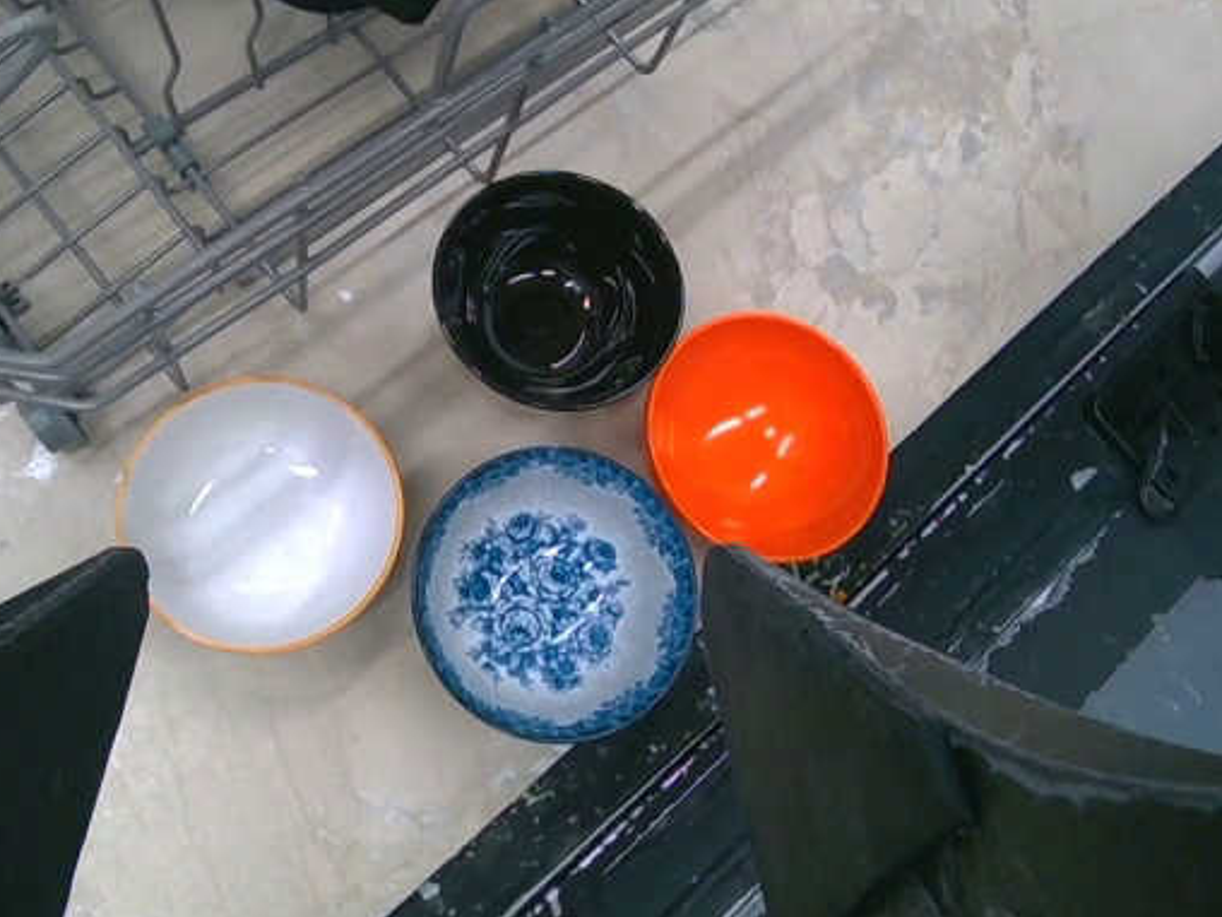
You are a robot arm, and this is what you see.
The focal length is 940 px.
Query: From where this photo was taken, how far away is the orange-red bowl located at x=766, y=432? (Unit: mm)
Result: about 442 mm
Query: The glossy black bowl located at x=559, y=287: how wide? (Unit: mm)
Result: about 113 mm
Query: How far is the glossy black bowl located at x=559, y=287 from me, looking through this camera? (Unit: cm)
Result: about 45.5 cm
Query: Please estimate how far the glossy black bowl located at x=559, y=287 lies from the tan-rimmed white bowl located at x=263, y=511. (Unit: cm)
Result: about 17.5 cm
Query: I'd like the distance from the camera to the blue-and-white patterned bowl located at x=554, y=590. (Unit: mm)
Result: about 427 mm
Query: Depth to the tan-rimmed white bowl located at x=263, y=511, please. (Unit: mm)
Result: about 410 mm
